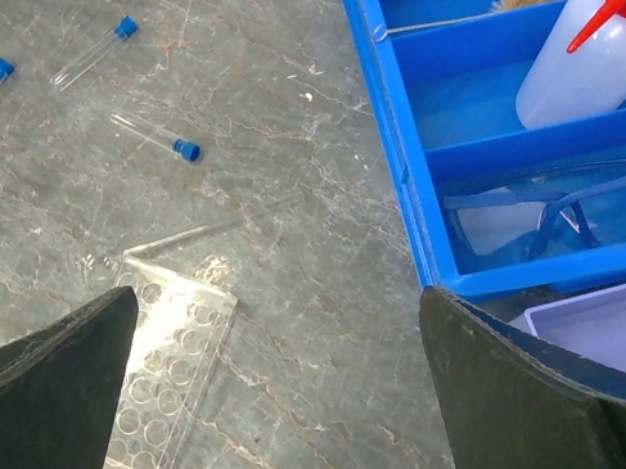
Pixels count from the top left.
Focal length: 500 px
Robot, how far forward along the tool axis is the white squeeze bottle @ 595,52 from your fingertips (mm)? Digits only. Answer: 160
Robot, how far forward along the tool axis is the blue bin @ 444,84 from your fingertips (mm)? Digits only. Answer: 247
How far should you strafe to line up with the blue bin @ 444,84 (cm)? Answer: 12.4 right
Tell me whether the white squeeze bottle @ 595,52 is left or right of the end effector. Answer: right
